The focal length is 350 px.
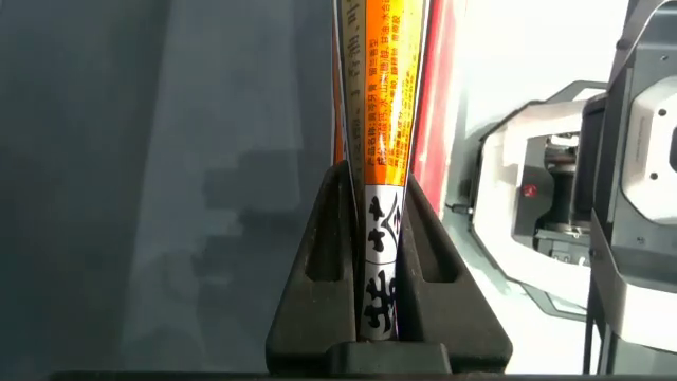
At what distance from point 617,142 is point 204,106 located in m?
0.387

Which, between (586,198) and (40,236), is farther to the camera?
(586,198)

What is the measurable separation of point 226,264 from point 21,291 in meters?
0.134

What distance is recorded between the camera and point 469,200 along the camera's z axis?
3.053 ft

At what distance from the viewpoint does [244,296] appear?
0.644ft

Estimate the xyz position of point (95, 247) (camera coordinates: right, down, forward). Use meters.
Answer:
(-0.145, 0.031, 0.205)

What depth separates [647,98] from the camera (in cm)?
32.8

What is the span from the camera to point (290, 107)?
0.205 meters

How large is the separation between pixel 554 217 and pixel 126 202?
0.957 m

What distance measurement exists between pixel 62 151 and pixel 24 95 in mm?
50

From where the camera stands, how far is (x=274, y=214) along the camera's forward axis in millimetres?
203

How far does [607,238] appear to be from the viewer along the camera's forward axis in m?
0.336

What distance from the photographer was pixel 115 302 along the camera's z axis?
0.657ft

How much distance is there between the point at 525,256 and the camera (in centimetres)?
87.2

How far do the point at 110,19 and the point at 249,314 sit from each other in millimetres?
208

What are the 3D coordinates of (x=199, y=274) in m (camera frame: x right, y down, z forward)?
(-0.079, 0.046, 0.198)

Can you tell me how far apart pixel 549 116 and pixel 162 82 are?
0.938 metres

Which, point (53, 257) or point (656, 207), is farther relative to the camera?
point (656, 207)

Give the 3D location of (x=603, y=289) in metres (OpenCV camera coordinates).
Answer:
(0.261, 0.092, 0.332)

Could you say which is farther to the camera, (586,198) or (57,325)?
(586,198)

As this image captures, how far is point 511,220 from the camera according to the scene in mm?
877
